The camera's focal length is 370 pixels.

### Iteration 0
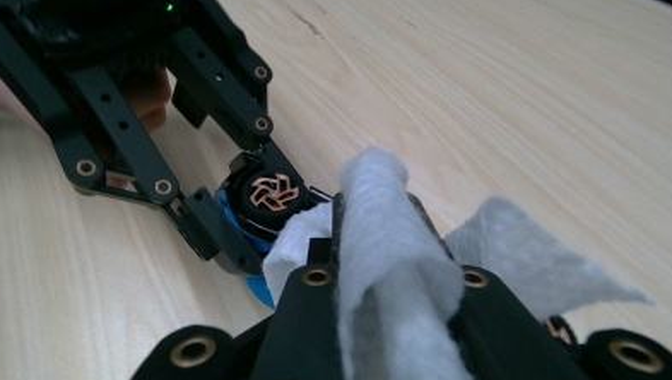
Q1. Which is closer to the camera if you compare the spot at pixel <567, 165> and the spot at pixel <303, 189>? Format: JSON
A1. {"result": "spot at pixel <303, 189>"}


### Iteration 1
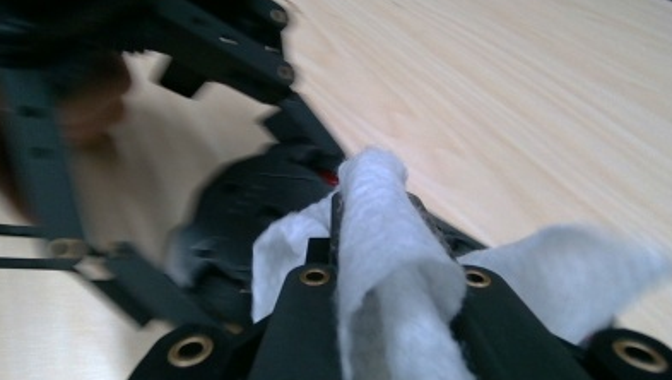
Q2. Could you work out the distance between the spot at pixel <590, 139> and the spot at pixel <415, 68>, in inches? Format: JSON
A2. {"result_in": 4.5}

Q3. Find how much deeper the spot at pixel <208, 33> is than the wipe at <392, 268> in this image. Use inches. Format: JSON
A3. {"result_in": 2.0}

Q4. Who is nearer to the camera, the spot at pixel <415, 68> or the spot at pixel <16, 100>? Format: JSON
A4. {"result": "spot at pixel <16, 100>"}


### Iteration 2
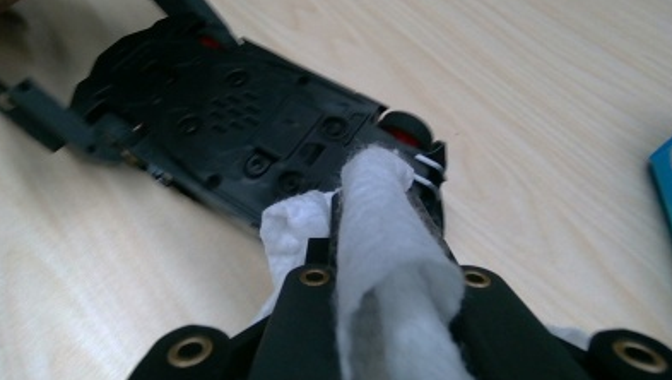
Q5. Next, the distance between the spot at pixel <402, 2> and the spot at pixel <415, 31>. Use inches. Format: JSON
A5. {"result_in": 1.3}

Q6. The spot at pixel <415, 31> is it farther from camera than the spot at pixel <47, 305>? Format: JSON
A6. {"result": true}

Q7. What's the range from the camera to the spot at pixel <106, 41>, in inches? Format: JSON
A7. {"result_in": 7.8}

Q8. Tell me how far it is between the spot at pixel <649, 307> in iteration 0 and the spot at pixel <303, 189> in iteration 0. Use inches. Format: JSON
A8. {"result_in": 6.8}

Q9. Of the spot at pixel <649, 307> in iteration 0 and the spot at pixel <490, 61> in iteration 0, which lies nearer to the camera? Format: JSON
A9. {"result": "spot at pixel <649, 307> in iteration 0"}


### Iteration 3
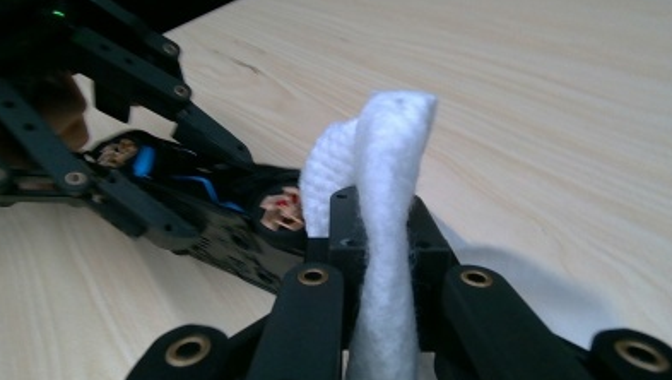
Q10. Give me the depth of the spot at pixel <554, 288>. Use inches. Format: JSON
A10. {"result_in": 5.9}

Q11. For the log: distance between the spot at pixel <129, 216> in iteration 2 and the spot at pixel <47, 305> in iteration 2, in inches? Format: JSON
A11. {"result_in": 1.5}

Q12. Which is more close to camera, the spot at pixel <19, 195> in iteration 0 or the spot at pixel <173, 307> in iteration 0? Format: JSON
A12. {"result": "spot at pixel <173, 307> in iteration 0"}

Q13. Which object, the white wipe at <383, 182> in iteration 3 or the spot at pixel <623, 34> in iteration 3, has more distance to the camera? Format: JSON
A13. {"result": "spot at pixel <623, 34> in iteration 3"}

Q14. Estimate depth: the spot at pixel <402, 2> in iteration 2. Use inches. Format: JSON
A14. {"result_in": 9.9}

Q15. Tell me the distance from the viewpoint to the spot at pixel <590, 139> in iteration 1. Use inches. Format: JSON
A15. {"result_in": 8.6}

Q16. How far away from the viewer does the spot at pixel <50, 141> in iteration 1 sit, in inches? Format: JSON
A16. {"result_in": 3.6}

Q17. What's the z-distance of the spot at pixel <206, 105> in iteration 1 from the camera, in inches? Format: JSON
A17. {"result_in": 8.3}

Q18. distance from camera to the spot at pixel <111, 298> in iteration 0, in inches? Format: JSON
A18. {"result_in": 6.6}

